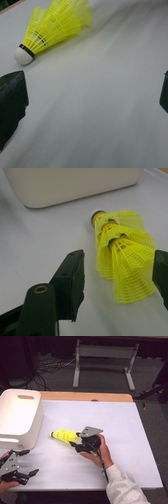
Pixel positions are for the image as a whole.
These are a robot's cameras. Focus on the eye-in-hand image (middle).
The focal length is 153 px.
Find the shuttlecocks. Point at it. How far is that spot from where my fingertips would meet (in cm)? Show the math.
Where the fingertips would meet: pixel (117, 260), depth ≈ 11.2 cm
Shuttlecocks: pixel (126, 254), depth ≈ 14.1 cm
Ahead = object depth - fingertip depth = 14.1 - 11.2 = 2.9 cm
Right of the fingertips ≈ 1.0 cm
Down from the fingertips ≈ -0.4 cm
Distance = √(ahead² + right² + down²) = √(2.9² + 1.0² + (-0.4)²) = 3.1 cm
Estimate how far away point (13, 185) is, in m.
0.216
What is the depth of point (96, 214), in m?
0.205
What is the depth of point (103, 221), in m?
0.176
